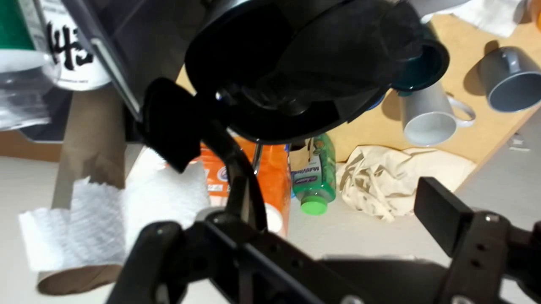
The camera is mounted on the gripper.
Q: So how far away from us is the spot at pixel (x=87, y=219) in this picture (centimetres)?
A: 20.2 cm
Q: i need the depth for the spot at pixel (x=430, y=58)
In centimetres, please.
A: 50.3 cm
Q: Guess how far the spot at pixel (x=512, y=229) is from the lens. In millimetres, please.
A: 114 mm
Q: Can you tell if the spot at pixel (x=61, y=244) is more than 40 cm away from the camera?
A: no
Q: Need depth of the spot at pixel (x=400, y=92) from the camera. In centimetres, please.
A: 58.7 cm
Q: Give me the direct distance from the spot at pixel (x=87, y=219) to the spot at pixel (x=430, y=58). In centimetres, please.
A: 52.0 cm
